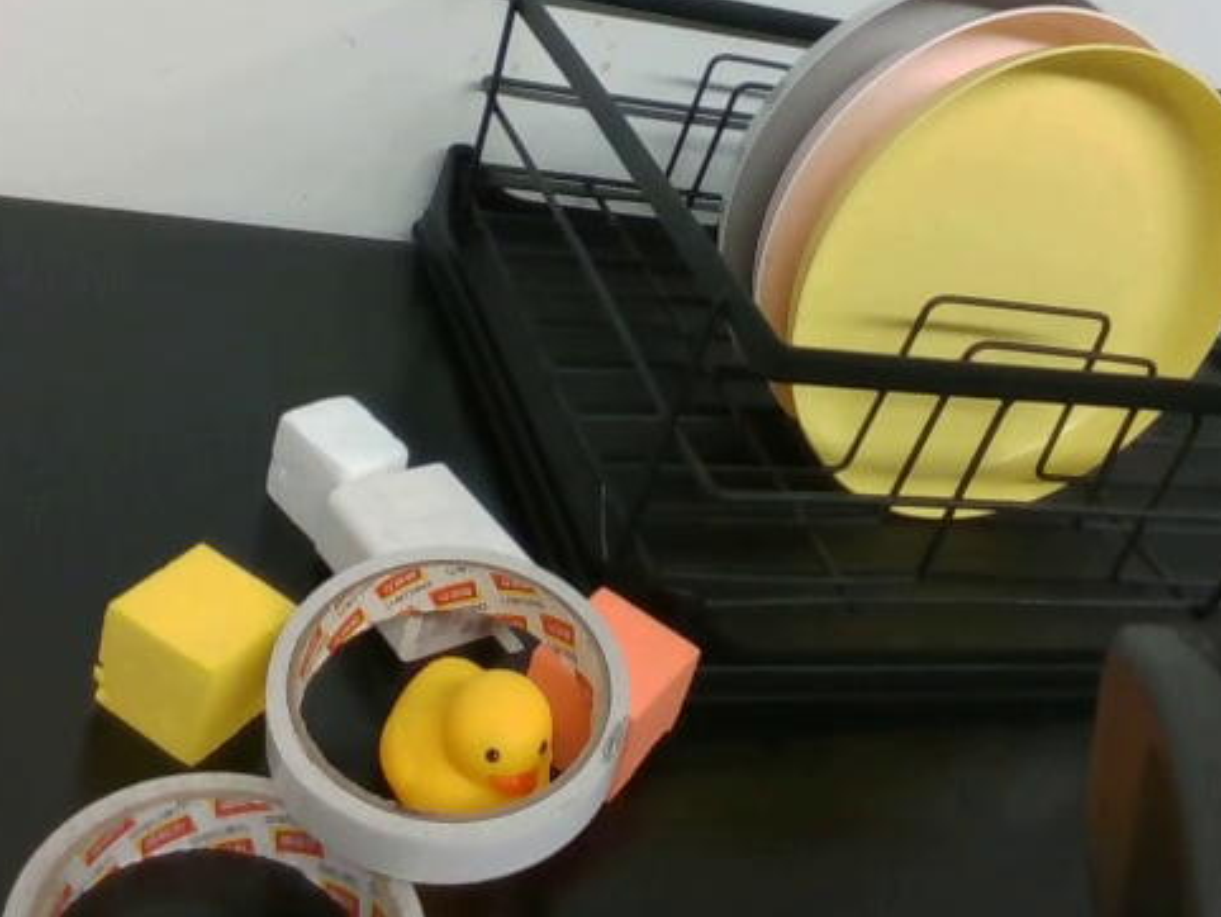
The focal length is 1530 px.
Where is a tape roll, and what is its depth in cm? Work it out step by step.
Position in the image: (431, 849)
Opposite edges: (267, 715), (626, 715)
Size in pixels = 626 − 267 = 359 px
Real size ≈ 8.9 cm
Distance from the camera = focal length × real size / size in pixels = 1530 × 8.9 / 359 = 37.9 cm
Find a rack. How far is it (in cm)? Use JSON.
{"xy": [626, 434], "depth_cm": 58.4}
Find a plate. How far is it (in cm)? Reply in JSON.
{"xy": [1072, 181], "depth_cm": 59.5}
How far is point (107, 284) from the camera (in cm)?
59.0
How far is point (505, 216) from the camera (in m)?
0.702
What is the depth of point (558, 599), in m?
0.420
